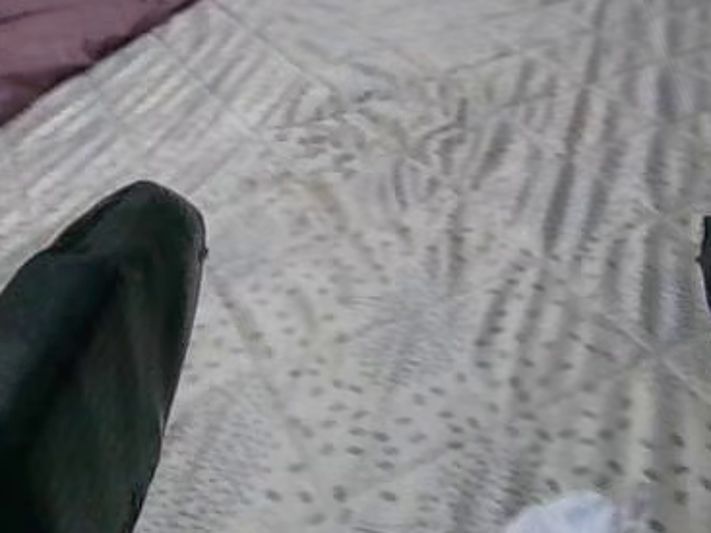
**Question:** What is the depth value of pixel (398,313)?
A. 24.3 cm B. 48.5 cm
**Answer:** B. 48.5 cm

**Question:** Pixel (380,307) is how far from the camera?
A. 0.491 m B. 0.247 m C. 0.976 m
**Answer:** A. 0.491 m

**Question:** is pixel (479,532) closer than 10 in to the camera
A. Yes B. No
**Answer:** B. No

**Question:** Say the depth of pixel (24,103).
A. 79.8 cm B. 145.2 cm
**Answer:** A. 79.8 cm

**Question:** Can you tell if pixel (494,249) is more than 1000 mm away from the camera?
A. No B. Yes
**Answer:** A. No

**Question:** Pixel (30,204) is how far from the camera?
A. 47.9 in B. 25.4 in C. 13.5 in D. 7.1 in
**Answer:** B. 25.4 in

